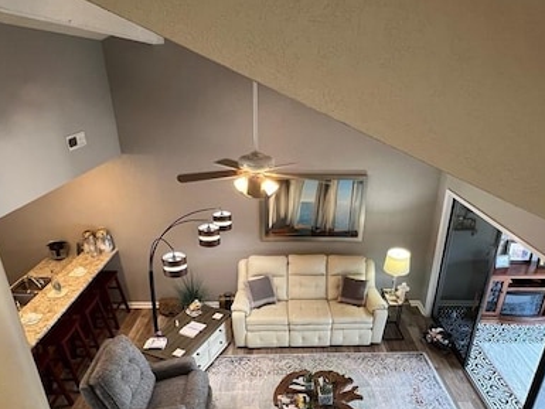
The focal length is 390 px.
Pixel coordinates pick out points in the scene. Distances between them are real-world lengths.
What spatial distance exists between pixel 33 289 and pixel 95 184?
4.90 ft

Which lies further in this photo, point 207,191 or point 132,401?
point 207,191

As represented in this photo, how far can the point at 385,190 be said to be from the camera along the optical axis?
17.3 ft

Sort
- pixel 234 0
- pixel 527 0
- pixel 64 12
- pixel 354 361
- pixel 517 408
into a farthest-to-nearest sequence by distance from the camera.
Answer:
pixel 354 361, pixel 517 408, pixel 64 12, pixel 234 0, pixel 527 0

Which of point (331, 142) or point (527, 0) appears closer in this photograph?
point (527, 0)

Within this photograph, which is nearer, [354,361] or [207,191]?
[354,361]

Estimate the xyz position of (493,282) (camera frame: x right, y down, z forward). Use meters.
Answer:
(2.87, 1.02, 4.76)

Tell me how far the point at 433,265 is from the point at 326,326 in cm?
184

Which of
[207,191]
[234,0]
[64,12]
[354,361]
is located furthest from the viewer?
[207,191]

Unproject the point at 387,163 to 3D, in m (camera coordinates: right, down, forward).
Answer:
(1.53, -0.51, 5.18)

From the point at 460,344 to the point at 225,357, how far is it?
2973 millimetres

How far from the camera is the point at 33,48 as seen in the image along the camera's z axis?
11.6ft

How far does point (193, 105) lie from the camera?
16.5 feet

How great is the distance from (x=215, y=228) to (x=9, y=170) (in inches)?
72.4

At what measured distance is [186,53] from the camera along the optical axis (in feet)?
16.1

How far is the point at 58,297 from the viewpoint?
4296mm

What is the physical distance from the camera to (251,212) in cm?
540

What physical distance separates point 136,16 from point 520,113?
2.76 ft

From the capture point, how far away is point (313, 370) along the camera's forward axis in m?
4.40

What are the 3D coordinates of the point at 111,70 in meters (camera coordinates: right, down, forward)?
(-1.84, -1.51, 4.93)

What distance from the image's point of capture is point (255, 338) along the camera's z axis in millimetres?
4742

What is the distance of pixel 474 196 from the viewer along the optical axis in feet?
13.6

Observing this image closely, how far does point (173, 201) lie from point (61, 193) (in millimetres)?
1401
